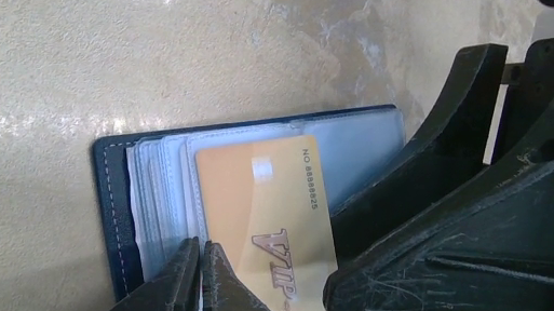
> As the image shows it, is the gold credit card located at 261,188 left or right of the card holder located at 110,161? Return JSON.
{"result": "right"}
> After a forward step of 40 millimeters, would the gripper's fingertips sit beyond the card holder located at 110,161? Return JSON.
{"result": true}
